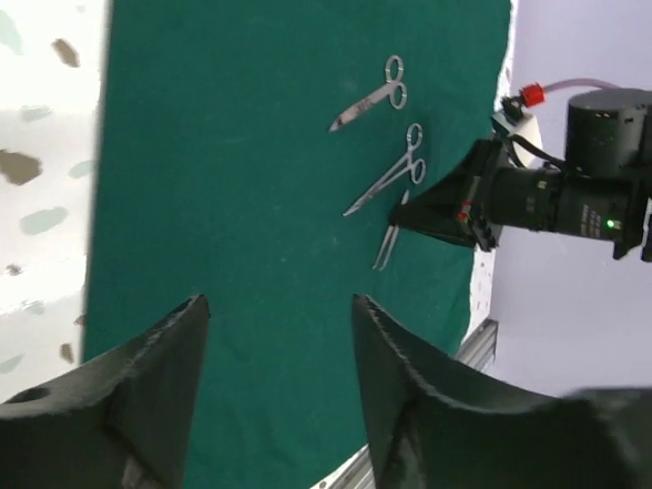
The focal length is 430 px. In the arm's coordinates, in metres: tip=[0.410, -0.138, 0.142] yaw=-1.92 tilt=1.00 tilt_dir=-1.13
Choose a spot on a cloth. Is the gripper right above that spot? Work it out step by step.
Cloth: at (226, 184)
Where the gripper would land: (109, 239)
Gap right in the picture ≈ 0.082 m
Gap up in the picture ≈ 0.024 m
Picture right, in the arm's axes = (cos(yaw), sin(yaw)) = (cos(-1.92), sin(-1.92)) = (-0.342, -0.940)
Picture up, in the arm's axes = (-sin(yaw), cos(yaw)) = (0.940, -0.342)
Move = gap right · picture right + gap up · picture up = 0.082 · (-0.342, -0.940) + 0.024 · (0.940, -0.342) = (-0.005, -0.085) m
Target = tip + move = (0.410, -0.138) + (-0.005, -0.085) = (0.405, -0.223) m
Length of the move = √((-0.005)² + (-0.085)²) = 0.085 m
Lined up (within 0.02 m)? 0.085 ≥ 0.02, so no
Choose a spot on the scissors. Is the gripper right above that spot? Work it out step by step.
Scissors: at (394, 89)
Where the gripper would land: (109, 239)
Gap right in the picture ≈ 0.295 m
Gap up in the picture ≈ 0.104 m
Picture right, in the arm's axes = (cos(yaw), sin(yaw)) = (cos(-1.92), sin(-1.92)) = (-0.342, -0.940)
Picture up, in the arm's axes = (-sin(yaw), cos(yaw)) = (0.940, -0.342)
Move = gap right · picture right + gap up · picture up = 0.295 · (-0.342, -0.940) + 0.104 · (0.940, -0.342) = (-0.003, -0.313) m
Target = tip + move = (0.410, -0.138) + (-0.003, -0.313) = (0.407, -0.451) m
Length of the move = √((-0.003)² + (-0.313)²) = 0.313 m
Lined up (within 0.02 m)? 0.313 ≥ 0.02, so no
